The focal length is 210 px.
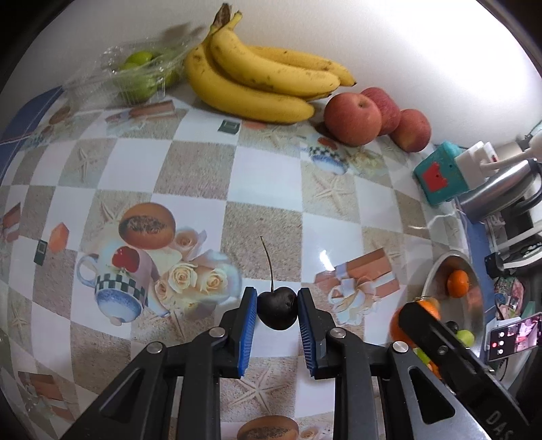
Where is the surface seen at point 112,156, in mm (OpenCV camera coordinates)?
(-165, -84, 151)

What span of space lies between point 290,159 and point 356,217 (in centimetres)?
9.0

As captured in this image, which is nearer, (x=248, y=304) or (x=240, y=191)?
(x=248, y=304)

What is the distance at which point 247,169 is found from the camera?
7.23 inches

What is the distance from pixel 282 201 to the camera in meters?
0.183

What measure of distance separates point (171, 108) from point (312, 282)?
0.811 feet

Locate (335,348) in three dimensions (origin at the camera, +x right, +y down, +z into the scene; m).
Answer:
(0.025, 0.045, 0.074)

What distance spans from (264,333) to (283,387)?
0.167ft

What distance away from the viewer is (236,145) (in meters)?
0.189

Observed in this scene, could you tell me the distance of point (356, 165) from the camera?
9.03 inches

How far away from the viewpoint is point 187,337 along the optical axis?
0.132 meters

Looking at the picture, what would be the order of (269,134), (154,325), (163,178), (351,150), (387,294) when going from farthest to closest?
(351,150)
(269,134)
(387,294)
(163,178)
(154,325)

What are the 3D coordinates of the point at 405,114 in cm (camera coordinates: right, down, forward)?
(21.6, -20.4, 24.7)

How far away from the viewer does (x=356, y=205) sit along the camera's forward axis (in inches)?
8.18

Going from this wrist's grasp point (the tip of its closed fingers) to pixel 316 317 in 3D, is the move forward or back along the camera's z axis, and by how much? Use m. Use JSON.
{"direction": "back", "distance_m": 0.040}

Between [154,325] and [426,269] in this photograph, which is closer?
[154,325]

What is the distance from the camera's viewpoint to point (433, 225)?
0.248 m

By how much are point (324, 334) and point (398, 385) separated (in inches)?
1.51

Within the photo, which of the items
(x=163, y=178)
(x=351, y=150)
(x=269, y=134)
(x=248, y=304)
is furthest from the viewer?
(x=351, y=150)

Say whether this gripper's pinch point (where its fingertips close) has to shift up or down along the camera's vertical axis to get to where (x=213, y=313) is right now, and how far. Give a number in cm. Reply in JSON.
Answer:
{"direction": "down", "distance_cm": 2.1}

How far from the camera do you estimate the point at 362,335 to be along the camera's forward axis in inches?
6.59

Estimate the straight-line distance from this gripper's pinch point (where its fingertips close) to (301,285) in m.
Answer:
0.043

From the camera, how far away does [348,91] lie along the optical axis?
10.71 inches

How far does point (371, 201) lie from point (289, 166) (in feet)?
0.330

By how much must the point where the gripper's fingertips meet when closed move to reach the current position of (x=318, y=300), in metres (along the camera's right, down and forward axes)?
(0.037, 0.017, 0.036)

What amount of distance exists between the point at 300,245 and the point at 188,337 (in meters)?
0.118

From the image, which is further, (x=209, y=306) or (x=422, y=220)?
(x=422, y=220)
